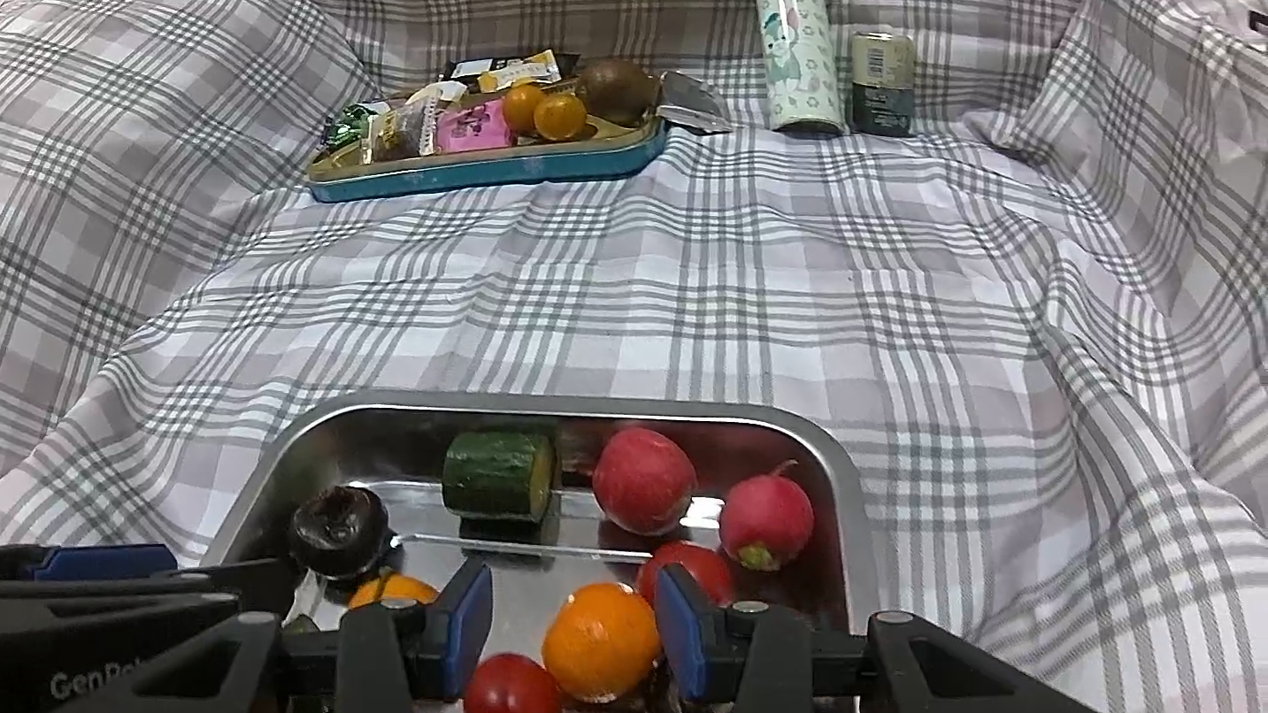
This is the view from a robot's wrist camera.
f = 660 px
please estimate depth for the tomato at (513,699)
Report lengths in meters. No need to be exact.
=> Roughly 0.19 meters.
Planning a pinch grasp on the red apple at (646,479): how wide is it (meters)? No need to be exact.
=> Just about 0.04 meters.
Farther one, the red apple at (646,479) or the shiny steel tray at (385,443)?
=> My answer is the shiny steel tray.
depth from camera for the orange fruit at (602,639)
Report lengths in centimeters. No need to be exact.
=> Roughly 20 centimeters from the viewpoint.
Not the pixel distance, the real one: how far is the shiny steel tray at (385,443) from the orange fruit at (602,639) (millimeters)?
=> Looks like 150 millimeters.
